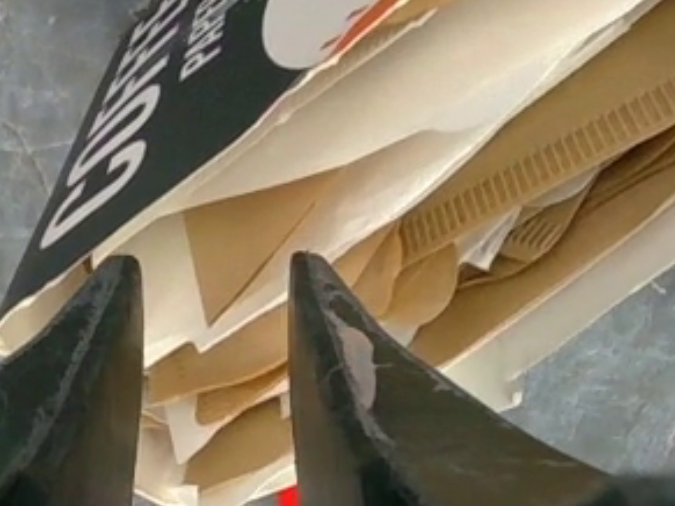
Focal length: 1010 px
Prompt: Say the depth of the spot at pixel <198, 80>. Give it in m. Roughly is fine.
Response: 0.18 m

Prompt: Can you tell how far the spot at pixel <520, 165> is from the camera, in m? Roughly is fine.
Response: 0.17 m

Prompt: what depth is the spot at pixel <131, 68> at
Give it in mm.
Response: 223 mm

